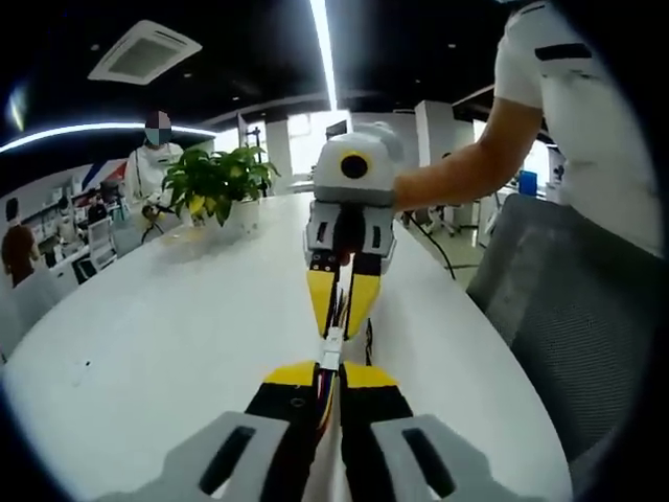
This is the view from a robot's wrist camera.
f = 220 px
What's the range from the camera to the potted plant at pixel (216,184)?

Around 0.543 m

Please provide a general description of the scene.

The photo shows an office-like room with a dark ceiling, strip lighting and a long white table. Two grippers with yellow-tipped jaws meet around a small white connector with coloured wires, and a person's arm reaches to the farther gripper. A leafy plant stands on the table, and other people and desks are visible in the background.

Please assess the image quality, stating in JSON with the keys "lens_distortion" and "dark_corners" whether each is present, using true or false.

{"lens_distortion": true, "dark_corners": true}

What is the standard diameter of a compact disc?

A standard compact disc is 12 centimetres in diameter.

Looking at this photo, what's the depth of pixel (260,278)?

Around 0.398 m

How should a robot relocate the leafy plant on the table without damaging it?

It should grip the pot firmly rather than the leaves and keep it upright while moving it slowly.

